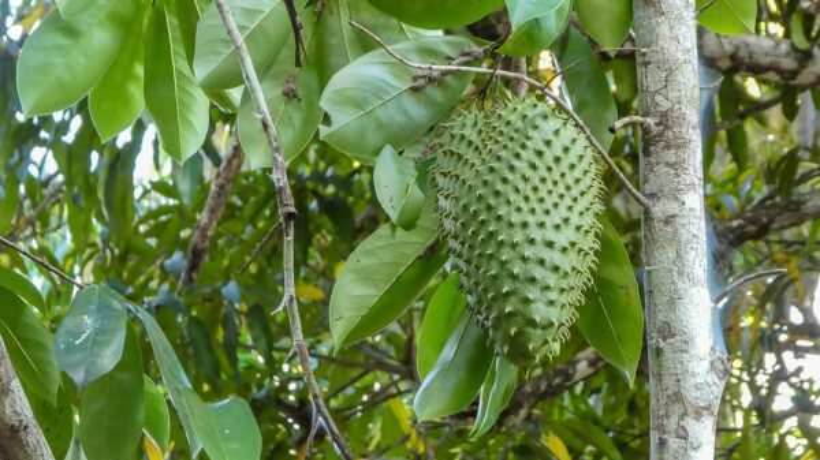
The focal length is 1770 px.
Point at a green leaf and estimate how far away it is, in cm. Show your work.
Position in the image: (614, 306)
Edges: (603, 217), (629, 384)
Apparent size = sqrt((629 - 603)**2 + (384 - 217)**2) = 169 px
Physical size ~ 13.4 cm
Depth = focal length * physical size / apparent size = 1770 * 13.4 / 169 = 140.3 cm
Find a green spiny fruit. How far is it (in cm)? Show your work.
Position in the image: (521, 221)
Edges: (507, 104), (535, 363)
Apparent size = sqrt((535 - 507)**2 + (363 - 104)**2) = 261 px
Physical size ~ 19.3 cm
Depth = focal length * physical size / apparent size = 1770 * 19.3 / 261 = 130.9 cm
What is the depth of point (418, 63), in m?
1.390
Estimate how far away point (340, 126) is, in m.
1.344
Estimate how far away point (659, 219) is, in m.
1.251
